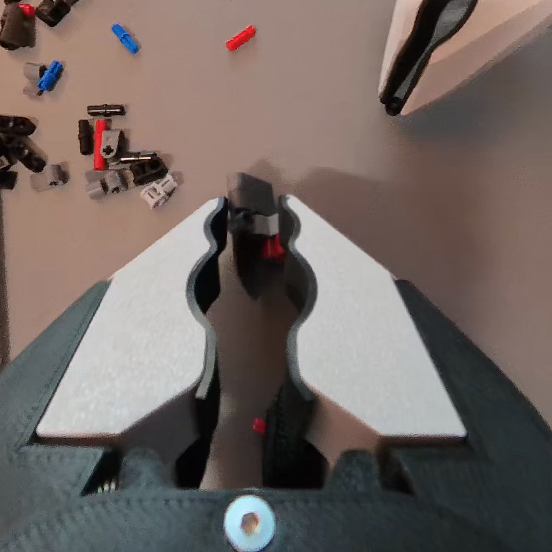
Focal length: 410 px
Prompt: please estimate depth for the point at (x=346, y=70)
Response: 18.4cm

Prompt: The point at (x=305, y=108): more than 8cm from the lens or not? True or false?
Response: True

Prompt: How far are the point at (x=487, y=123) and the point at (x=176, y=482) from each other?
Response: 19.7cm

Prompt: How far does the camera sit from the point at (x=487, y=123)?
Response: 18.0cm

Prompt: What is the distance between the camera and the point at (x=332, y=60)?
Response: 18.4cm

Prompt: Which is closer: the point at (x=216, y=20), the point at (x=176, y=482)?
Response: The point at (x=176, y=482)

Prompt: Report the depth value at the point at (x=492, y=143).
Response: 17.9cm

